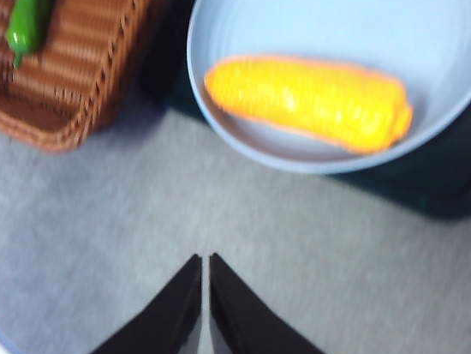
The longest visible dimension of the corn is 129 millimeters.
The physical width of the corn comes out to 45 millimeters.
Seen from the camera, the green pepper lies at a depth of 359 millimeters.
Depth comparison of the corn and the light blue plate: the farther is the light blue plate.
